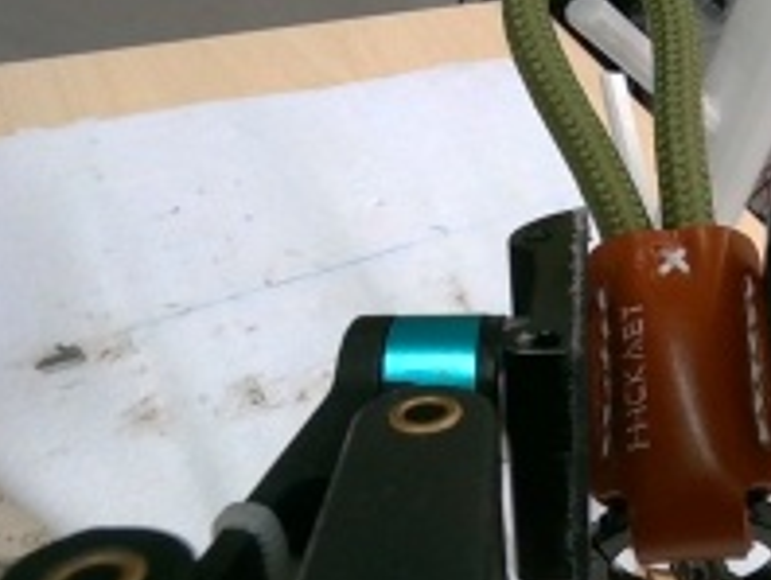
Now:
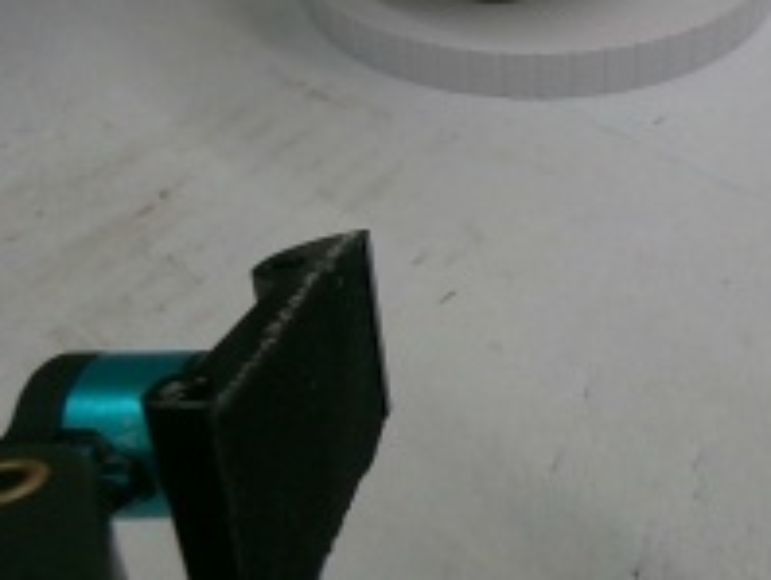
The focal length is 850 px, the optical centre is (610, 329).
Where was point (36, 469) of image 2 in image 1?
on the gripper
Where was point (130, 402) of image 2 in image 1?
on the gripper
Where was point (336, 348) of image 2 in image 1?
on the gripper
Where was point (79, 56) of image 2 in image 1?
out of view
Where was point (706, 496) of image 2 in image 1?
out of view
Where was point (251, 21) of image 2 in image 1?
out of view
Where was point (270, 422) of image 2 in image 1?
on the gripper
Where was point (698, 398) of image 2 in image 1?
out of view
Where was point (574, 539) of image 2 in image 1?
out of view
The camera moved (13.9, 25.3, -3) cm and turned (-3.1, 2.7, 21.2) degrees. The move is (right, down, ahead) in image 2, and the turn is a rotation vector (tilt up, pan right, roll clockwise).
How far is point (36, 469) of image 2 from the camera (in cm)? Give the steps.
Match in image 1: it moves with the camera, so can't triangulate
Depth ≈ 6.8 cm
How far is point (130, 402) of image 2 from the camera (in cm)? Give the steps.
Match in image 1: it moves with the camera, so can't triangulate
Depth ≈ 8.0 cm
